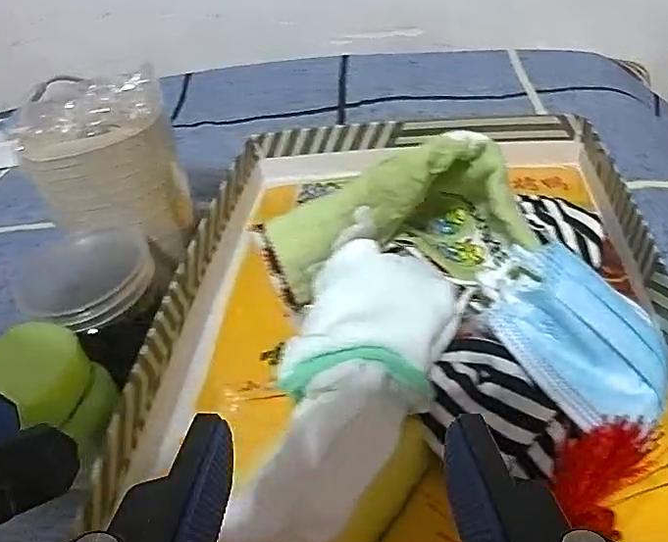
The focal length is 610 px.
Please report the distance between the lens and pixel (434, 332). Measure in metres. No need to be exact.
0.20 m.
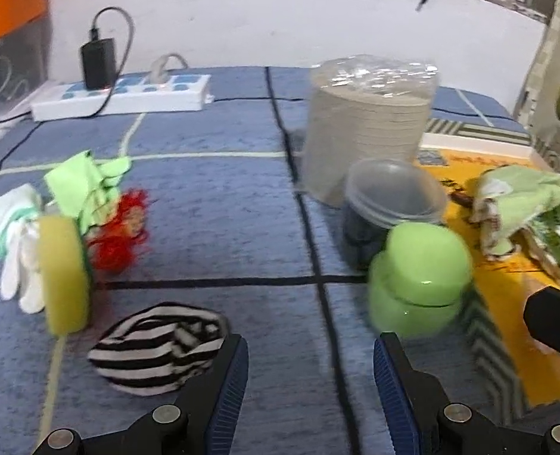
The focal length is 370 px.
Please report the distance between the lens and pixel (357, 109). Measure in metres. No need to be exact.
0.24 m.
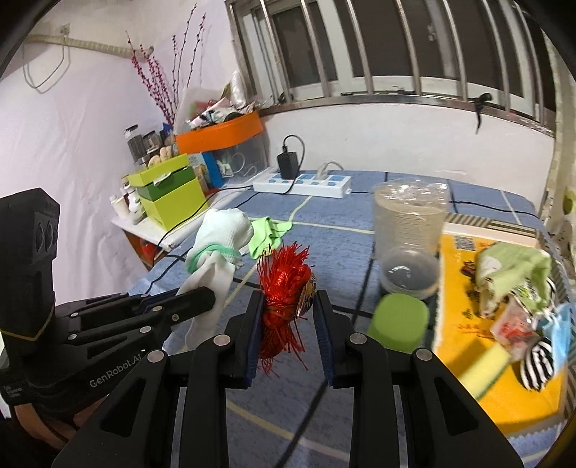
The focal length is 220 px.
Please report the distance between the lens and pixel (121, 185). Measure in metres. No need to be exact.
0.87 m.
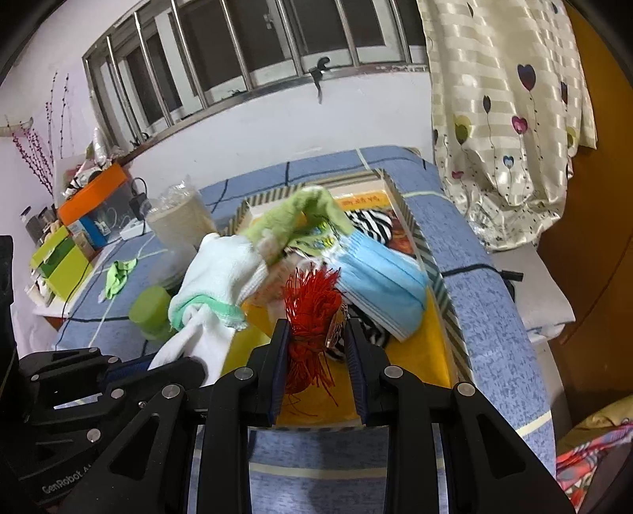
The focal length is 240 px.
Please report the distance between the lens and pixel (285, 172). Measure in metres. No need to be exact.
0.51 m.
